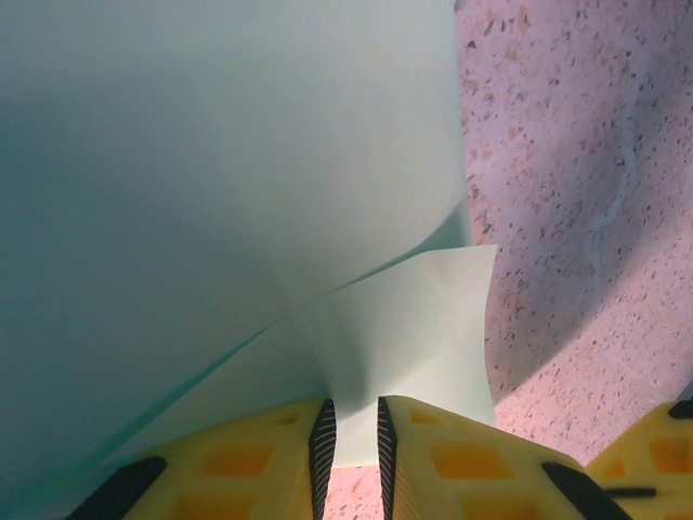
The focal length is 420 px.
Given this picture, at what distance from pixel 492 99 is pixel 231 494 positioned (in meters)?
0.088

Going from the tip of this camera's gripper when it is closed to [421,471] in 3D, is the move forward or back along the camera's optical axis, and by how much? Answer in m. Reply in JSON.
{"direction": "back", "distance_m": 0.034}

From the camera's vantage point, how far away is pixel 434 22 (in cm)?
7.6

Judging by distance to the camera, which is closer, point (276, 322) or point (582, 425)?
point (276, 322)

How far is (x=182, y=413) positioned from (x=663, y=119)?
0.558ft

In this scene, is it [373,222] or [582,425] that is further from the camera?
[582,425]

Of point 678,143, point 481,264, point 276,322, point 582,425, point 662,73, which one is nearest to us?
point 276,322

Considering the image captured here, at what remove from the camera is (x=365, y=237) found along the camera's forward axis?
8.3cm

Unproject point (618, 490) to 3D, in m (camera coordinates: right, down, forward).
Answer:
(0.069, 0.059, 0.106)

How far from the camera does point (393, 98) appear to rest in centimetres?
7.6

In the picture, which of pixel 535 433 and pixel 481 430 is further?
pixel 535 433

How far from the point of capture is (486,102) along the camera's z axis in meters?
0.090

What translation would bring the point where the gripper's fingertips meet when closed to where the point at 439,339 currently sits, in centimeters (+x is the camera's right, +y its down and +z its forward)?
(2.2, -1.4, 1.4)

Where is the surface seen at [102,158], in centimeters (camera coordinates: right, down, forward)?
(-3.1, -1.3, 5.4)

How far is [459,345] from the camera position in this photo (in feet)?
0.370

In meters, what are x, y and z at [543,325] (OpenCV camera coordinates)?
(0.066, 0.022, 0.141)

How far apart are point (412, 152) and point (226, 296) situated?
45 mm

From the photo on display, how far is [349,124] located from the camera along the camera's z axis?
7.3cm

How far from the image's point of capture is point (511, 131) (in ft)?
0.322

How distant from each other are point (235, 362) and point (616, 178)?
132 mm

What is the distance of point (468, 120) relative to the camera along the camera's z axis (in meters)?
0.089

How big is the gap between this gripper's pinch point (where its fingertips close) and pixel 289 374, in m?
0.020

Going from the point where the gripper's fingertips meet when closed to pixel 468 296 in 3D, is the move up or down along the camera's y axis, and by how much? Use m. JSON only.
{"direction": "up", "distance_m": 0.025}

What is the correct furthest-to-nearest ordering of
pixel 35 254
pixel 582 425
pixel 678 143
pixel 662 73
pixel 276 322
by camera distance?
pixel 582 425 → pixel 678 143 → pixel 662 73 → pixel 276 322 → pixel 35 254

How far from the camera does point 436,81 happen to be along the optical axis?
8.1 centimetres

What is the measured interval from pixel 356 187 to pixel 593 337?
0.466 ft

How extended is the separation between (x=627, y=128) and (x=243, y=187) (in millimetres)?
125
